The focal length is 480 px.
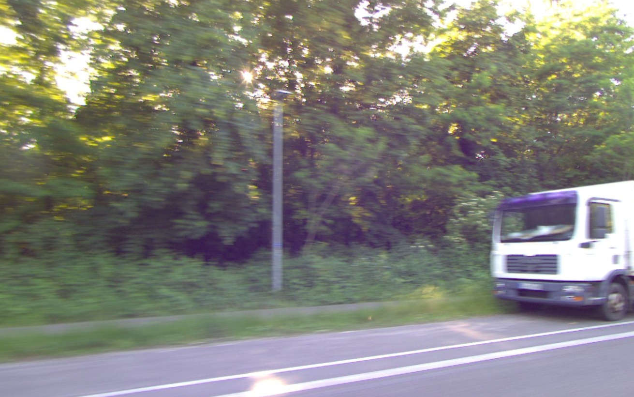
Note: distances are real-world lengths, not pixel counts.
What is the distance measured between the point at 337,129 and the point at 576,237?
6.85 metres

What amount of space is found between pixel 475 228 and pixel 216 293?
430 inches

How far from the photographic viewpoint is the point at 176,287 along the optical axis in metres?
11.4

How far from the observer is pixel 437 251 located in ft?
56.7

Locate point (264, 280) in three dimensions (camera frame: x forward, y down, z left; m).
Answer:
(13.29, 2.21, 1.46)

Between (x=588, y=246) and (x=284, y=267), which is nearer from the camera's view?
(x=588, y=246)

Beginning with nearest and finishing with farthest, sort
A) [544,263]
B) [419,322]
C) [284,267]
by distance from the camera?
[419,322] < [544,263] < [284,267]

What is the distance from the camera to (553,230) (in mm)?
9564

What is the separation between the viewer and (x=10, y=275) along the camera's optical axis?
10.7m

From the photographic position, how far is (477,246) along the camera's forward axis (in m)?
17.4

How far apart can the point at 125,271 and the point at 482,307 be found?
8.38 meters

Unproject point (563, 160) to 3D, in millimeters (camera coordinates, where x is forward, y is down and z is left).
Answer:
(25209, -1975, -13210)

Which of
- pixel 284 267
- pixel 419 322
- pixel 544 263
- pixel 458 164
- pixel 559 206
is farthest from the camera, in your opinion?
pixel 458 164

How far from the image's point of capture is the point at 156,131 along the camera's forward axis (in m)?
11.4

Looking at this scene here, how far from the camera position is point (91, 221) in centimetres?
1310

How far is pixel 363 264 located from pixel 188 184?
5.90 meters

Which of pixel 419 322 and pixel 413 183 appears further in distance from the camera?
pixel 413 183

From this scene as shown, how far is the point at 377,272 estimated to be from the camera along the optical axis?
47.8ft

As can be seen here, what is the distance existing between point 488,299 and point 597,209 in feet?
10.4

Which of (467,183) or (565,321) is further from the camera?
(467,183)

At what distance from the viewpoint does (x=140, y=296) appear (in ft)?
36.3

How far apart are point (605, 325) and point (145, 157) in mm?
11134

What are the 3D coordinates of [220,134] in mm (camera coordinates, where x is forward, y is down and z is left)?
(11646, -1447, 2304)
